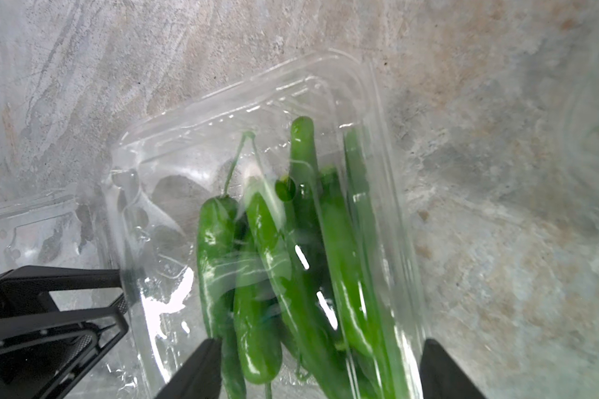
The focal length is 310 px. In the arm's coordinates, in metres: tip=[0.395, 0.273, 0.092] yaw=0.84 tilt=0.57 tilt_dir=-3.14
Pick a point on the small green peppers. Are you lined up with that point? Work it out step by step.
Small green peppers: pixel (299, 266)
Where the gripper would land: (369, 300)
Offset right in the image ≈ -0.032 m
Offset up in the image ≈ 0.010 m
Image right, in the arm's axes = (cos(yaw), sin(yaw)) = (cos(0.84), sin(0.84)) = (0.667, 0.745)
Image up, in the arm's axes = (-sin(yaw), cos(yaw)) = (-0.745, 0.667)
Move = offset right × image right + offset up × image up = -0.032 × (0.667, 0.745) + 0.010 × (-0.745, 0.667) = (-0.029, -0.017) m
New position = tip + move = (0.395, 0.273) + (-0.029, -0.017) = (0.366, 0.256) m
Length of the move = √((-0.029)² + (-0.017)²) = 0.034 m
Lined up (within 0.02 m)? 0.034 ≥ 0.02, so no
